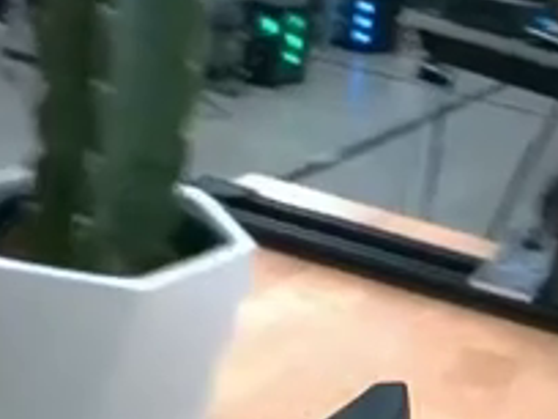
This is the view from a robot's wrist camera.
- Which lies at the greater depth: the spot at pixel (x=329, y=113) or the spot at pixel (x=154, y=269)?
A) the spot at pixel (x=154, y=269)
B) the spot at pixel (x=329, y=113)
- B
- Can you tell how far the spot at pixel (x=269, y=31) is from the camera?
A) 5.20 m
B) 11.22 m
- A
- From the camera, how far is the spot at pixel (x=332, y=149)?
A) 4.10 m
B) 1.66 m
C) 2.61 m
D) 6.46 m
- A
